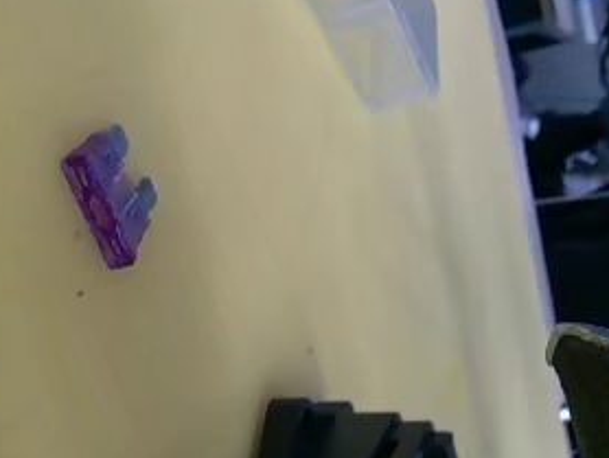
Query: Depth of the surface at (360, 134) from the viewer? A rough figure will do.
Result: 11 in.
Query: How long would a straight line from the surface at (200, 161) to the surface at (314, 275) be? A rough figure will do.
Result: 2 in.
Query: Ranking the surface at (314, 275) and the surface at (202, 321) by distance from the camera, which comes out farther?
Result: The surface at (314, 275).
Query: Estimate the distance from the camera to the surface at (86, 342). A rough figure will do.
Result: 5 in.
